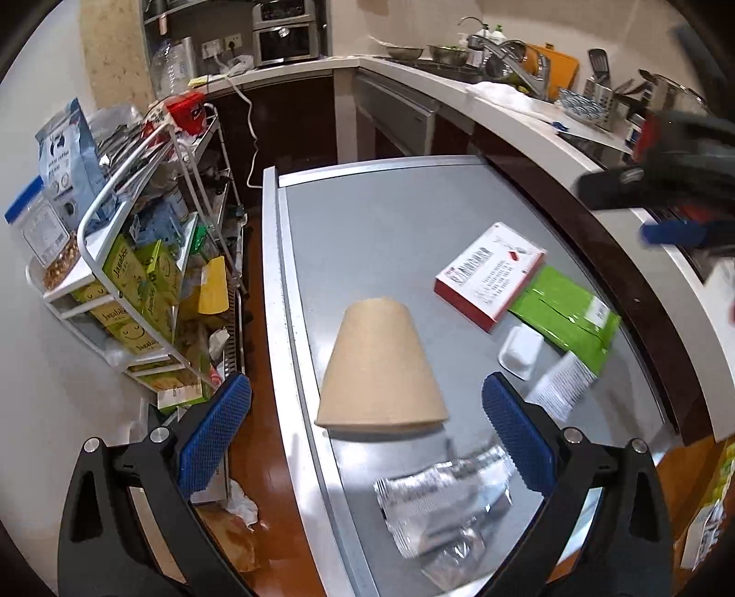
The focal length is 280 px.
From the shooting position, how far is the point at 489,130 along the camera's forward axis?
367mm

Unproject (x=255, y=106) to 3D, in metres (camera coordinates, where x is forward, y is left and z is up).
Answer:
(0.918, 0.459, 0.816)

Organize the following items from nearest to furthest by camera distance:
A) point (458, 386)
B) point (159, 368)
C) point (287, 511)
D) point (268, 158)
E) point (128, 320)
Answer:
1. point (458, 386)
2. point (128, 320)
3. point (159, 368)
4. point (287, 511)
5. point (268, 158)

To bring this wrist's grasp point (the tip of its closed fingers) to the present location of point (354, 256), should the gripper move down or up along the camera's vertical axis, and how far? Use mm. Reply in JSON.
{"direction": "up", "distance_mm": 81}

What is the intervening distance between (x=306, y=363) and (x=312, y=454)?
0.078m

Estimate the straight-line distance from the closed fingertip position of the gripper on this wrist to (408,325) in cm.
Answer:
7.2

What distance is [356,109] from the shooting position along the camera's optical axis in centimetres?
106.6

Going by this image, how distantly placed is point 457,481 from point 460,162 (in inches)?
18.18

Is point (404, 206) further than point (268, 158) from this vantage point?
No

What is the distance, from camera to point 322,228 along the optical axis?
322mm

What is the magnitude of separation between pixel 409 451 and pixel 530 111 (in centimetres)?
52.2

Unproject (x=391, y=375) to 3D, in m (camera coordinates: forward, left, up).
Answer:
(0.165, -0.016, -0.046)

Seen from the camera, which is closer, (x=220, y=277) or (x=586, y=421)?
(x=586, y=421)

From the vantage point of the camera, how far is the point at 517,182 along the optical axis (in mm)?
365

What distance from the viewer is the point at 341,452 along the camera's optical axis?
0.594 ft

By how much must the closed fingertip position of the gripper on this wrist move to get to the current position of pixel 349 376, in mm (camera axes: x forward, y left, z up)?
(38, 9, -12)

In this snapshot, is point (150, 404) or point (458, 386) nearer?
point (458, 386)

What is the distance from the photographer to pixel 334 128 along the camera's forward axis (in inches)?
44.82

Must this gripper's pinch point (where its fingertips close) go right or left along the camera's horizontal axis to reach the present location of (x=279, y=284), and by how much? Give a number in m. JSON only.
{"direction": "left", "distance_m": 0.077}

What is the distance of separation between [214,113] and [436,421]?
1.230 meters

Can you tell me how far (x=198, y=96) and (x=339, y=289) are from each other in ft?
3.222

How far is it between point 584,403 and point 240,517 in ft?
2.972

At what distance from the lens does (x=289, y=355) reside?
0.682 feet

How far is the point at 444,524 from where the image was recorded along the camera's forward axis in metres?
0.144

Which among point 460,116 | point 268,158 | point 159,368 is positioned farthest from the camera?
point 268,158

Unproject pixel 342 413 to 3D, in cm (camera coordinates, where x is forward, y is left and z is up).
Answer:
(15.5, 1.3, -6.6)

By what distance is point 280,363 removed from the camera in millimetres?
204
